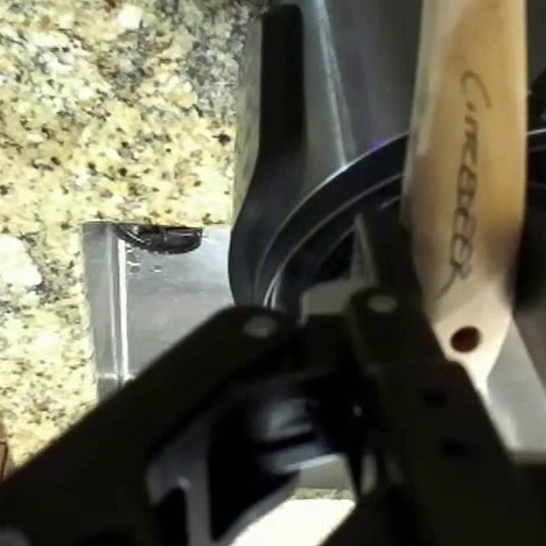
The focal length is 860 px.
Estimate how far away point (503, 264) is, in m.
0.161
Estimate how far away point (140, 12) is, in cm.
45.5
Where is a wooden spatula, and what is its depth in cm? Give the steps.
Location: (467, 146)
Edge pixels: (417, 72), (527, 79)
Size in pixels = sqrt((527 - 417)**2 + (79 - 72)**2) = 110 px
Physical size ~ 2.1 cm
Distance from the camera = focal length * physical size / size in pixels = 860 * 2.1 / 110 = 16.4 cm
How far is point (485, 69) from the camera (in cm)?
16.1
